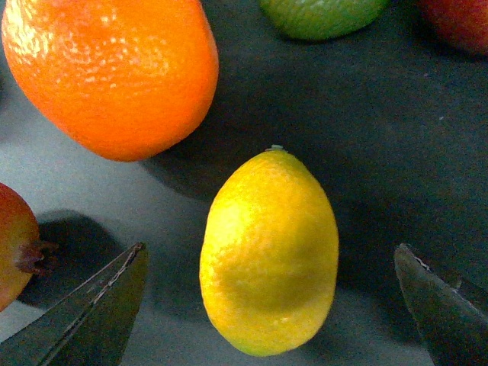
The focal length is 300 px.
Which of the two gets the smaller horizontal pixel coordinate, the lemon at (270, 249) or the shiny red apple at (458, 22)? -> the lemon
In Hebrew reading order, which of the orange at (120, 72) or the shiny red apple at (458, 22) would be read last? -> the orange
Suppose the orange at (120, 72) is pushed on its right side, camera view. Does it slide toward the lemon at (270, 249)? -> no
